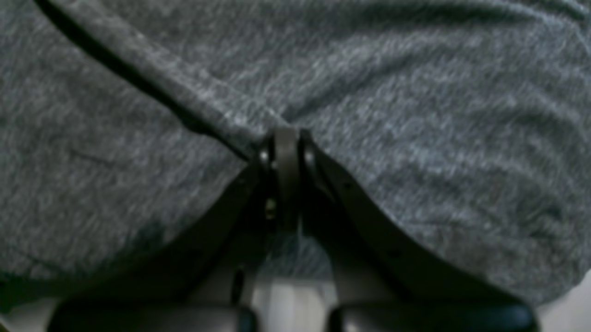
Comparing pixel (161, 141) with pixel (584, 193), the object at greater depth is pixel (584, 193).
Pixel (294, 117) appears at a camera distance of 13 cm.
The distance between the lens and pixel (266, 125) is 11 cm.
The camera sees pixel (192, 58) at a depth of 12 cm.
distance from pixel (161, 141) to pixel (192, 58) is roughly 4 cm
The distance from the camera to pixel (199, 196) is 11 cm.
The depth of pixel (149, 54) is 11 cm.
